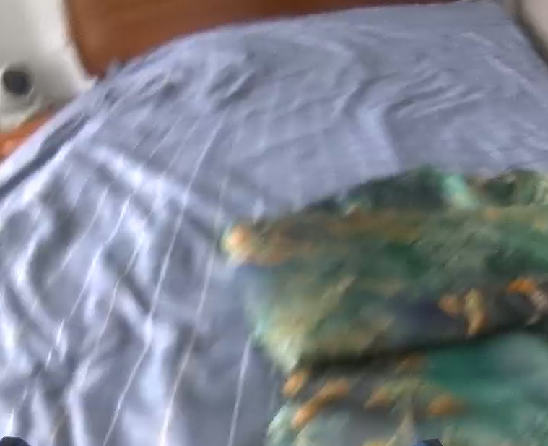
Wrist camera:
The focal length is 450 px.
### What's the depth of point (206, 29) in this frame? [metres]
1.695

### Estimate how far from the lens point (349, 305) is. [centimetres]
32.6

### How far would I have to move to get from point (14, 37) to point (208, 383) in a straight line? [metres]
2.206

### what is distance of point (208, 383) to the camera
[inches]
13.0

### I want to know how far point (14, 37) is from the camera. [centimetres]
182.0

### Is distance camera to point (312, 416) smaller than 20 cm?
No

